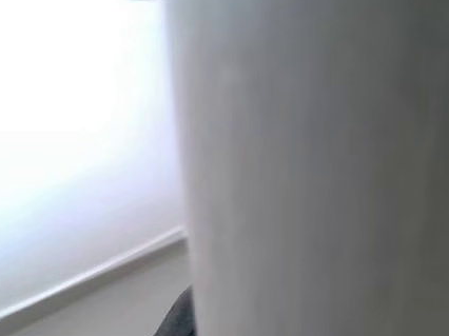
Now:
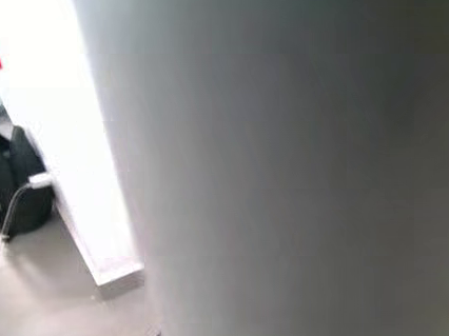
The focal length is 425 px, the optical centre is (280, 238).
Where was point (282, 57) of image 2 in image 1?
out of view
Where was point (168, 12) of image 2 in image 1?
out of view
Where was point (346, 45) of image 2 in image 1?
out of view
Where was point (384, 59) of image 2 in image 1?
out of view
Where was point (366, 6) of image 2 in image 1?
out of view
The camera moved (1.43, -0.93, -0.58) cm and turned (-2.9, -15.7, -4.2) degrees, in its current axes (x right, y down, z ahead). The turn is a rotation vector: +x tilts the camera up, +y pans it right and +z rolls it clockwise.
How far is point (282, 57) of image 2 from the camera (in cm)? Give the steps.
Match in image 1: out of view, so can't triangulate
Estimated depth ≈ 3.6 cm
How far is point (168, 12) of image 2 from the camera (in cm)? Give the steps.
Match in image 1: out of view, so can't triangulate
Estimated depth ≈ 3.7 cm
